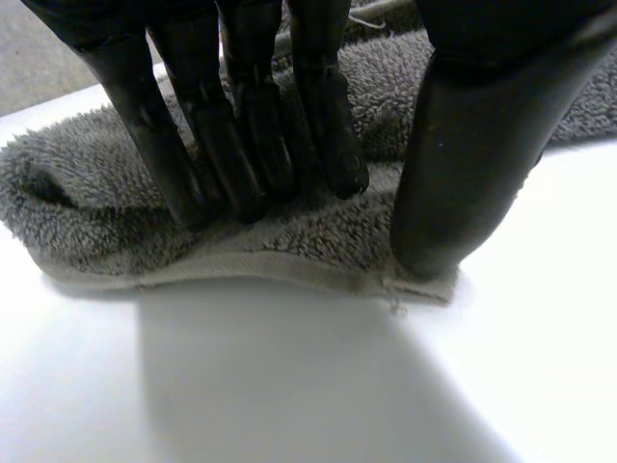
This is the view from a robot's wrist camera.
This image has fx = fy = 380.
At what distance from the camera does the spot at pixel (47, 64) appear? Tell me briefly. The spot at pixel (47, 64) sits about 53.0 centimetres away.
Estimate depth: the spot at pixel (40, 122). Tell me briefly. Roughly 49.0 centimetres from the viewpoint.
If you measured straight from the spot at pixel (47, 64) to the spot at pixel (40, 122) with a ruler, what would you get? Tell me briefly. About 10.3 centimetres.
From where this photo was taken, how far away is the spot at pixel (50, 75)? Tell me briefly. 53.7 centimetres, roughly.
